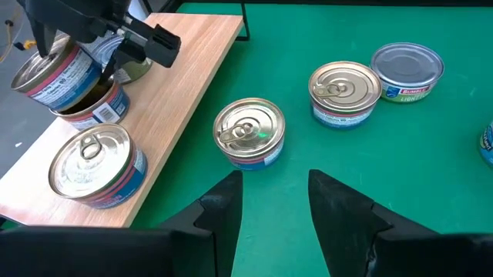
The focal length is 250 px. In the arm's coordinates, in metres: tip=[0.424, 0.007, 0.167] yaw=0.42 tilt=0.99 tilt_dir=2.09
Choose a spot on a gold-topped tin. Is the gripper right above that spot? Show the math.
Gold-topped tin: at (248, 131)
Going straight down, the gripper lands at: (284, 262)
Error right in the image ~ -0.029 m
Error up in the image ~ 0.131 m
Image right, in the arm's axes = (cos(yaw), sin(yaw)) = (cos(0.42), sin(0.42)) = (0.913, 0.408)
Image up, in the arm's axes = (-sin(yaw), cos(yaw)) = (-0.408, 0.913)
Move = error right * image right + error up * image up = -0.029 * (0.913, 0.408) + 0.131 * (-0.408, 0.913) = (-0.080, 0.108) m
Goal = tip + move = (0.424, 0.007) + (-0.080, 0.108) = (0.344, 0.115) m
Length of the move = sqrt((-0.080)**2 + 0.108**2) = 0.134 m
Lined up (within 0.02 m)? 0.134 >= 0.02, so no
